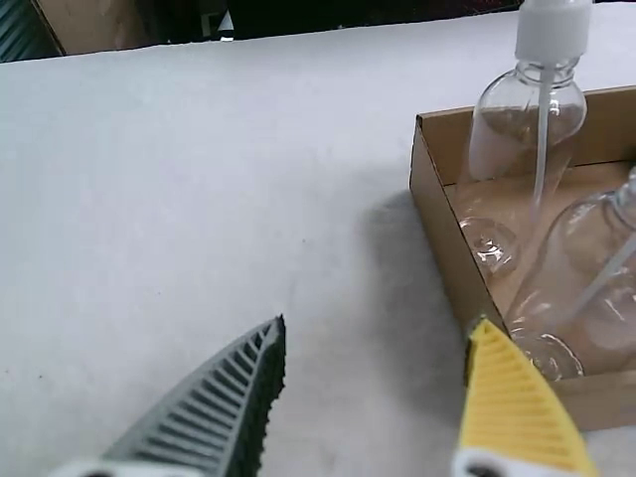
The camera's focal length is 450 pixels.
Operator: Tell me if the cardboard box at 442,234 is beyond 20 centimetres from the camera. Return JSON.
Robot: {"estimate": true}
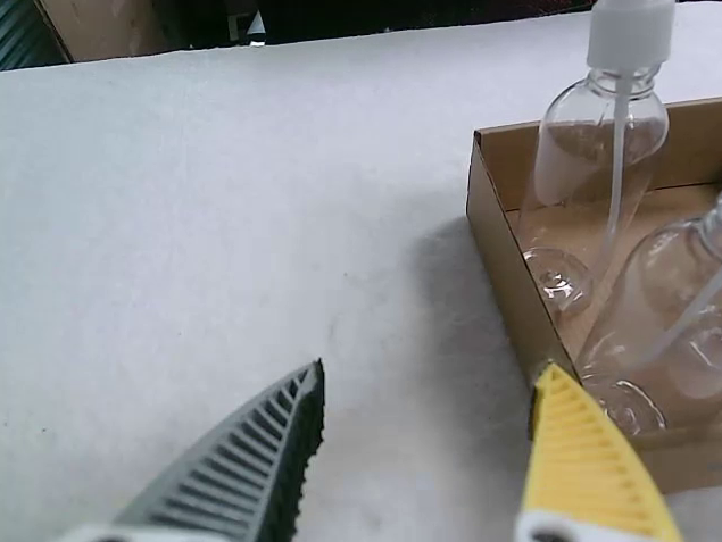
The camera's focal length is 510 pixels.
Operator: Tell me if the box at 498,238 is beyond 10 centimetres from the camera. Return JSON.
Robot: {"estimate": true}
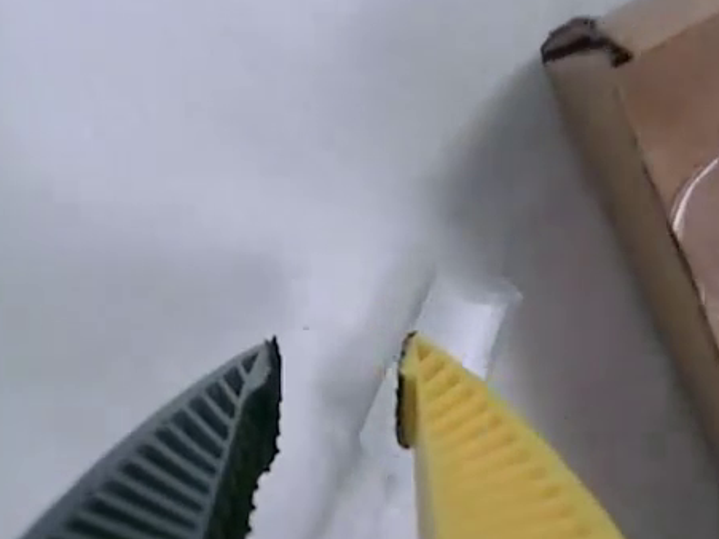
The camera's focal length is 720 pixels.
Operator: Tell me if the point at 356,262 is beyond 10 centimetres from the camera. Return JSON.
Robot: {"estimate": true}
